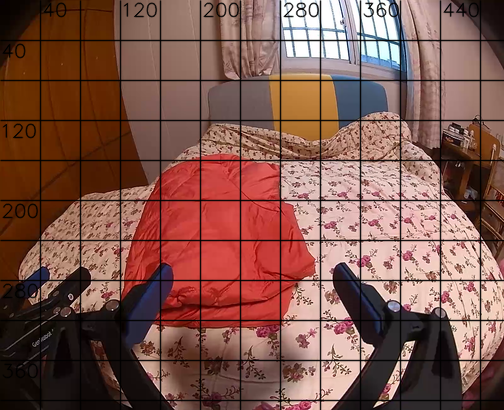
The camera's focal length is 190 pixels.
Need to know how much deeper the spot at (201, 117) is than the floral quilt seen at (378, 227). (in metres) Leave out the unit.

1.040

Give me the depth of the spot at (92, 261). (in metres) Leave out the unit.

0.346

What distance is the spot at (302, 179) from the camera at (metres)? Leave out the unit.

0.537

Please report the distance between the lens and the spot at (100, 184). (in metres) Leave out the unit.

1.188

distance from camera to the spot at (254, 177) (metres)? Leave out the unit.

0.328

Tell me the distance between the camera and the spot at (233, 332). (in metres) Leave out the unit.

0.219

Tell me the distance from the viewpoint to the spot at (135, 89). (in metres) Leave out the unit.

1.256

